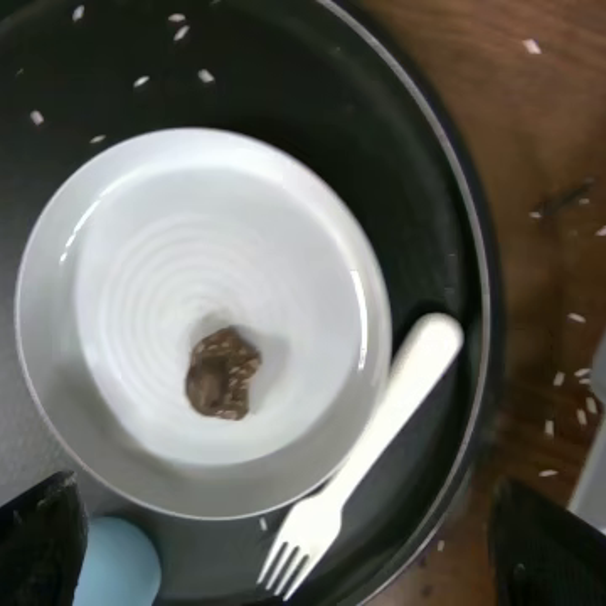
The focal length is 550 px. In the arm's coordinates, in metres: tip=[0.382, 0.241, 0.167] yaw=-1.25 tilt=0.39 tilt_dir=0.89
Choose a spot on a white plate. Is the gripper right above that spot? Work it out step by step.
White plate: at (180, 268)
Going straight down, the gripper lands at: (357, 342)
Offset right in the image ≈ -0.089 m
Offset up in the image ≈ 0.034 m
Image right, in the arm's axes = (cos(yaw), sin(yaw)) = (cos(-1.25), sin(-1.25)) = (0.315, -0.949)
Image up, in the arm's axes = (-sin(yaw), cos(yaw)) = (0.949, 0.315)
Move = offset right · image right + offset up · image up = -0.089 · (0.315, -0.949) + 0.034 · (0.949, 0.315) = (0.004, 0.095) m
New position = tip + move = (0.382, 0.241) + (0.004, 0.095) = (0.386, 0.336) m
Distance to move = √(0.004² + 0.095²) = 0.095 m
Lined up (within 0.02 m)? 0.095 ≥ 0.02, so no
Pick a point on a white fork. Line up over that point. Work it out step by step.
White fork: at (371, 428)
Going straight down, the gripper lands at: (357, 342)
Offset right in the image ≈ 0.007 m
Offset up in the image ≈ -0.039 m
Image right, in the arm's axes = (cos(yaw), sin(yaw)) = (cos(-1.25), sin(-1.25)) = (0.315, -0.949)
Image up, in the arm's axes = (-sin(yaw), cos(yaw)) = (0.949, 0.315)
Move = offset right · image right + offset up · image up = 0.007 · (0.315, -0.949) + (-0.039) · (0.949, 0.315) = (-0.035, -0.019) m
New position = tip + move = (0.382, 0.241) + (-0.035, -0.019) = (0.347, 0.222) m
Distance to move = √((-0.035)² + (-0.019)²) = 0.040 m
Already lined up (within 0.02 m)? 0.040 ≥ 0.02, so no
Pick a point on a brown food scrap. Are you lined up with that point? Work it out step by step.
Brown food scrap: at (224, 371)
Going straight down, the gripper lands at: (357, 342)
Offset right in the image ≈ -0.060 m
Offset up in the image ≈ -0.014 m
Image right, in the arm's axes = (cos(yaw), sin(yaw)) = (cos(-1.25), sin(-1.25)) = (0.315, -0.949)
Image up, in the arm's axes = (-sin(yaw), cos(yaw)) = (0.949, 0.315)
Move = offset right · image right + offset up · image up = -0.060 · (0.315, -0.949) + (-0.014) · (0.949, 0.315) = (-0.032, 0.053) m
New position = tip + move = (0.382, 0.241) + (-0.032, 0.053) = (0.350, 0.294) m
Distance to move = √((-0.032)² + 0.053²) = 0.062 m
Lined up (within 0.02 m)? 0.062 ≥ 0.02, so no
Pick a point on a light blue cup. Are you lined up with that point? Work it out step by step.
Light blue cup: at (118, 564)
Going straight down, the gripper lands at: (357, 342)
Offset right in the image ≈ -0.112 m
Offset up in the image ≈ -0.111 m
Image right, in the arm's axes = (cos(yaw), sin(yaw)) = (cos(-1.25), sin(-1.25)) = (0.315, -0.949)
Image up, in the arm's axes = (-sin(yaw), cos(yaw)) = (0.949, 0.315)
Move = offset right · image right + offset up · image up = -0.112 · (0.315, -0.949) + (-0.111) · (0.949, 0.315) = (-0.141, 0.071) m
New position = tip + move = (0.382, 0.241) + (-0.141, 0.071) = (0.241, 0.312) m
Distance to move = √((-0.141)² + 0.071²) = 0.158 m
Lined up (within 0.02 m)? 0.158 ≥ 0.02, so no
